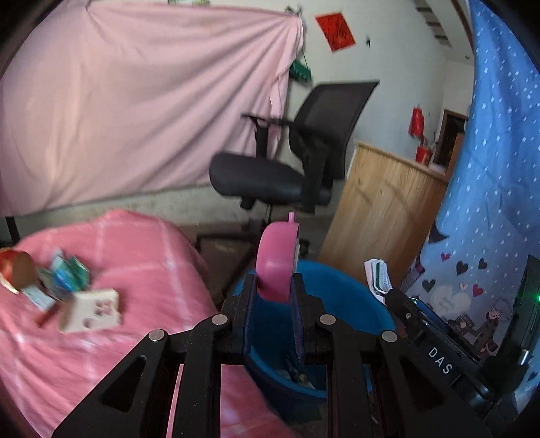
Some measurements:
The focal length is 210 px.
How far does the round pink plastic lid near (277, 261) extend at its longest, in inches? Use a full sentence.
The actual length of the round pink plastic lid near (277, 261) is close to 2.0 in.
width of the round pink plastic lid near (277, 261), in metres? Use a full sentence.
The width across the round pink plastic lid near (277, 261) works out to 0.023 m.
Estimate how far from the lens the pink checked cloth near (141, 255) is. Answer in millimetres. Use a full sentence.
The distance from the camera to the pink checked cloth near (141, 255) is 235 mm.
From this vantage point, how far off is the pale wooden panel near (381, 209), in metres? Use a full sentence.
Looking through the camera, the pale wooden panel near (381, 209) is about 0.599 m away.
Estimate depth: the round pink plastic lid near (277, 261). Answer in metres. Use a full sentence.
Seen from the camera, the round pink plastic lid near (277, 261) lies at a depth of 0.114 m.
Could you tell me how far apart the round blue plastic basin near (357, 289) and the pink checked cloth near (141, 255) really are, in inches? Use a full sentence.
Measured in 3D, the distance from the round blue plastic basin near (357, 289) to the pink checked cloth near (141, 255) is 14.6 in.
